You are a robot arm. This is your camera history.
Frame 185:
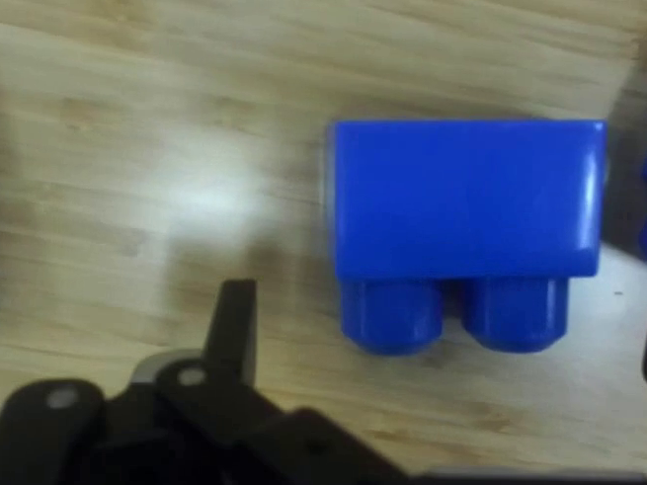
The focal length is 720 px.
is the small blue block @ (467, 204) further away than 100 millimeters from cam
yep

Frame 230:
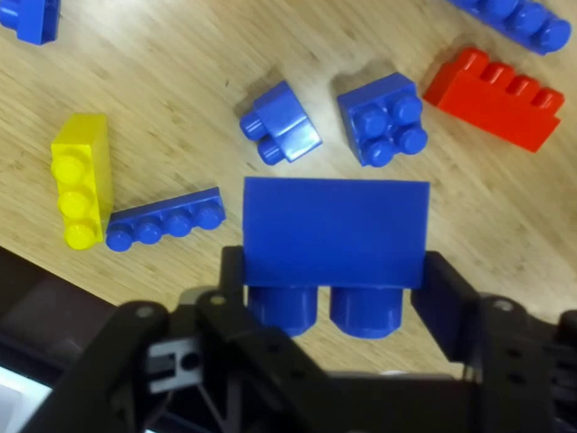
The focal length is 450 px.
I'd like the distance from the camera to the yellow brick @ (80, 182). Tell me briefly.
361 millimeters, roughly.

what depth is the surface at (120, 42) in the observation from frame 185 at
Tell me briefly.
Estimated at 190 millimeters.

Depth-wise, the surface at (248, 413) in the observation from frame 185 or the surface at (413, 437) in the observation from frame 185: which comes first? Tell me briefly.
the surface at (248, 413) in the observation from frame 185

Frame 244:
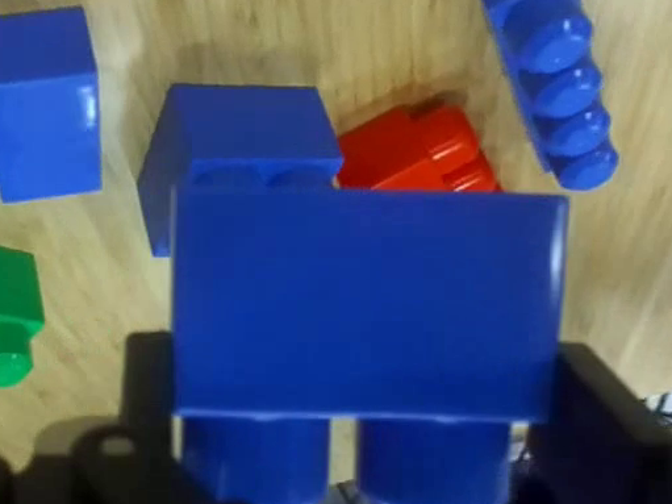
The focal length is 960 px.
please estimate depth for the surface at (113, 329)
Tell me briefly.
Looks like 502 millimeters.

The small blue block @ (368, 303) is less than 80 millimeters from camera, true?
nope

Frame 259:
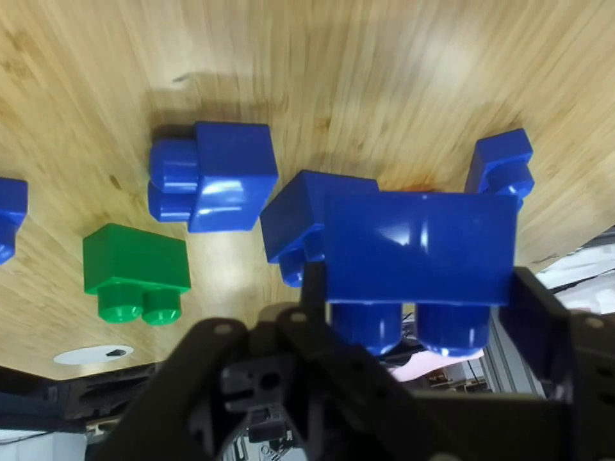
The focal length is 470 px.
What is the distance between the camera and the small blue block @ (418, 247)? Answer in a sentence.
The small blue block @ (418, 247) sits about 146 millimeters away.

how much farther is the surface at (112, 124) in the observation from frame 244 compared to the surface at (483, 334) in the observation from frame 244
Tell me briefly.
Around 218 millimeters deeper.

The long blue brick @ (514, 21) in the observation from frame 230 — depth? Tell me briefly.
406 millimeters, roughly.

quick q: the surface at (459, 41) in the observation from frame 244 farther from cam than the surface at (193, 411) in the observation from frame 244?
yep

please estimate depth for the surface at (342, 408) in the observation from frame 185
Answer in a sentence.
That's 212 millimeters.

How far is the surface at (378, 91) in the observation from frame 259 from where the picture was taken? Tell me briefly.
Somewhere near 232 millimeters.

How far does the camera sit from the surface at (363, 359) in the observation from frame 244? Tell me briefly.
Somewhere near 150 millimeters.

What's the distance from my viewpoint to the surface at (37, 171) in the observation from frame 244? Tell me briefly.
About 333 millimeters from the camera.

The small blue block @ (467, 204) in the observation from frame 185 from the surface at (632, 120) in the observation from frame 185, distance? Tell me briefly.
Approximately 70 millimeters.

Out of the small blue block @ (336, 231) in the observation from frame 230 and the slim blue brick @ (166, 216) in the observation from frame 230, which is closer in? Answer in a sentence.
The closer one is the small blue block.

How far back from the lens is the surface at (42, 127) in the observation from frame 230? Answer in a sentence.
The surface at (42, 127) in the observation from frame 230 sits about 416 millimeters away.

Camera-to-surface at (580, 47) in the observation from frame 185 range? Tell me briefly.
Maybe 196 millimeters.

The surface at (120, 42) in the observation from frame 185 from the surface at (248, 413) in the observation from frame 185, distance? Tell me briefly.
Straight line: 123 millimeters.

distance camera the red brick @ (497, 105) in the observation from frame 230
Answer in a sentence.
It's 454 millimeters away.

